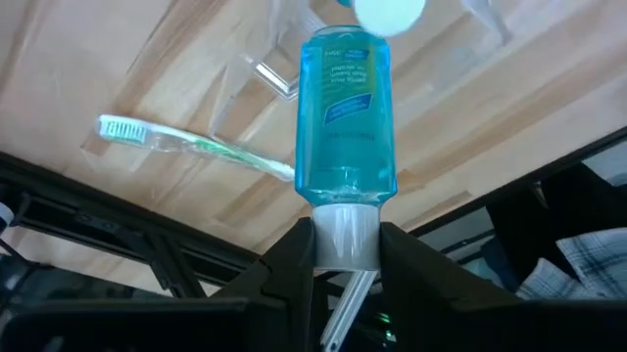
Between the white cap at <347, 223> and the toothbrush at <124, 130>, the one closer to the camera is the white cap.
The estimated width of the blue mouthwash bottle is 0.03 m.
The camera sees the blue mouthwash bottle at a depth of 0.10 m.
